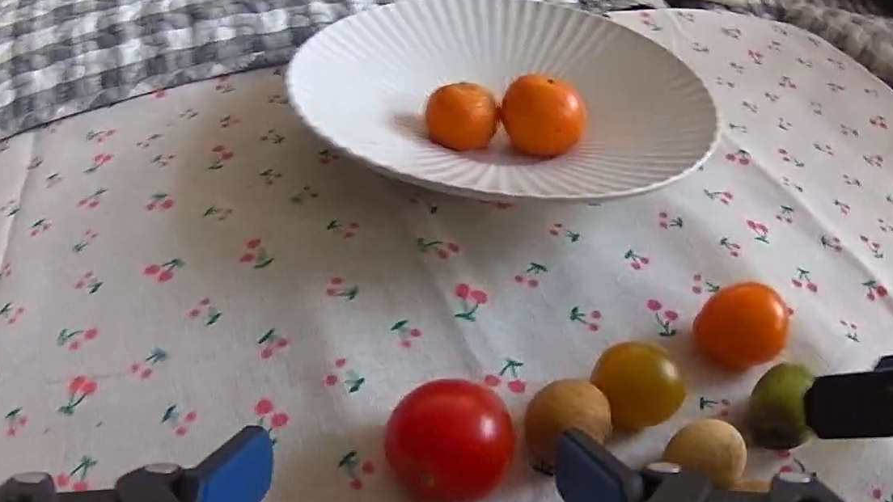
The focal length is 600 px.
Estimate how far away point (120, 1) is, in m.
0.332
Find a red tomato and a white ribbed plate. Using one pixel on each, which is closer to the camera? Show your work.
Red tomato: pixel (450, 440), depth ≈ 15.8 cm
White ribbed plate: pixel (667, 93), depth ≈ 28.8 cm
Compare the depths: 15.8 < 28.8
Answer: red tomato
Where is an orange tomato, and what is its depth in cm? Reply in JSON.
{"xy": [742, 325], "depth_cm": 19.5}
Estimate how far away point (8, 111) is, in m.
0.304
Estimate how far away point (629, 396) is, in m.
0.180
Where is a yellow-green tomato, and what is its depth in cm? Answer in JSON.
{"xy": [636, 373], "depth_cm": 18.0}
